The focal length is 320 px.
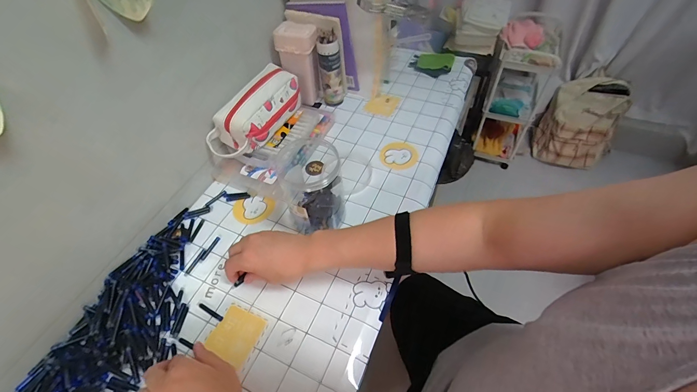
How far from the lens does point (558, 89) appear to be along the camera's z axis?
158.1 centimetres

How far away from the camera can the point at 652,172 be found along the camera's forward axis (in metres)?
1.637

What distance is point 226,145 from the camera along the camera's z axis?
65.5 cm

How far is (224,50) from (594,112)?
1626 mm

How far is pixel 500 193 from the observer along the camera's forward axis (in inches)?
69.75

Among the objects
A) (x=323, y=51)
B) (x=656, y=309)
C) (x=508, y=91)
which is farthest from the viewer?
(x=508, y=91)

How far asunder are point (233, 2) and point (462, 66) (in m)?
0.611

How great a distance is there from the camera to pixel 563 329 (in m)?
0.274

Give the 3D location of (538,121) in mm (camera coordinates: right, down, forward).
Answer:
(998, -394, 1676)

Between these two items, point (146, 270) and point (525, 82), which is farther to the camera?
point (525, 82)

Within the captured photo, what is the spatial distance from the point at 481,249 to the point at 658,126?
1.842 metres

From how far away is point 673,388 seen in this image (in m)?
0.187

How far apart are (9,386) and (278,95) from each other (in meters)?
0.603

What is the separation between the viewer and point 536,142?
1.641 metres

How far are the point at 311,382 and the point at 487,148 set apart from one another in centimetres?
153.3

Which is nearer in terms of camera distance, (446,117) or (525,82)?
(446,117)

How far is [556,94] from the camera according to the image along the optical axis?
5.159ft

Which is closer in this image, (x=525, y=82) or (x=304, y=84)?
(x=304, y=84)

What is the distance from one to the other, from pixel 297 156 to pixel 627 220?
541 millimetres

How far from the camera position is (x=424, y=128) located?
73.7 centimetres

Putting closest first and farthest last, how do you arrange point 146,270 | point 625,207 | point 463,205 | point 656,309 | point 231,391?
point 656,309 < point 625,207 < point 231,391 < point 463,205 < point 146,270

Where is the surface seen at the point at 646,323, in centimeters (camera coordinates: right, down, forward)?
(20.4, 8.7, 21.8)

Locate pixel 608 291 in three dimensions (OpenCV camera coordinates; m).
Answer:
(0.212, 0.077, 0.259)
